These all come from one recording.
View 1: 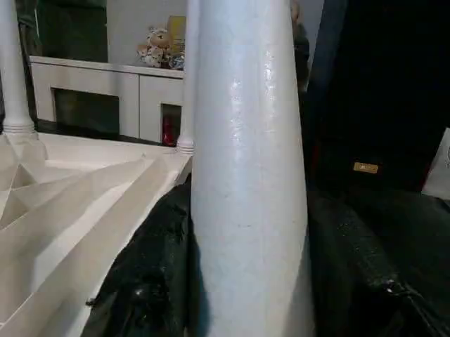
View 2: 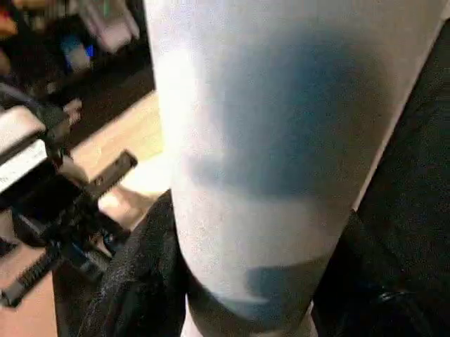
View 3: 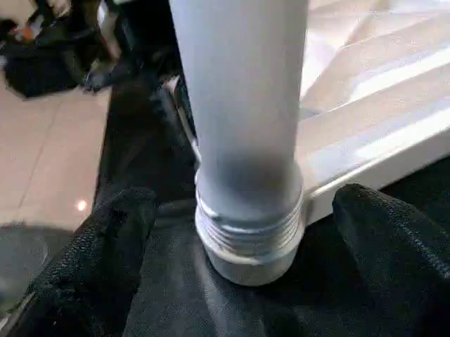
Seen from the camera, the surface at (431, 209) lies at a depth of 21 centimetres.
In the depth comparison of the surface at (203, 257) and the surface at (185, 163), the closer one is the surface at (203, 257).
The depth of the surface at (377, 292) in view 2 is 6 centimetres.
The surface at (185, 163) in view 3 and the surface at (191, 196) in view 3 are 4 centimetres apart.
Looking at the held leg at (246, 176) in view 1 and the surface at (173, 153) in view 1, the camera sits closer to the held leg at (246, 176) in view 1.
